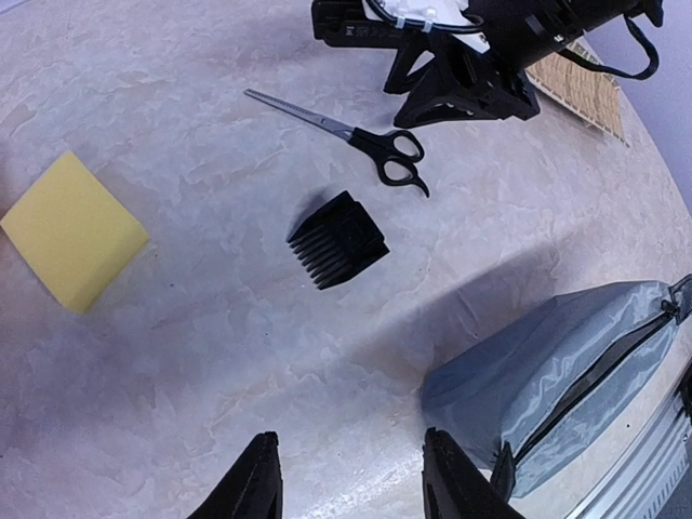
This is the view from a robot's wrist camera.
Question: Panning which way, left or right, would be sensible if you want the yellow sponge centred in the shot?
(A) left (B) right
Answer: (A)

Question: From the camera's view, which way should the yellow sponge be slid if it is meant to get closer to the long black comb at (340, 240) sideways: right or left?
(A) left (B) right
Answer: (B)

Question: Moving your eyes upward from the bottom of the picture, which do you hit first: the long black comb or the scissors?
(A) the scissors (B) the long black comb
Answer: (B)

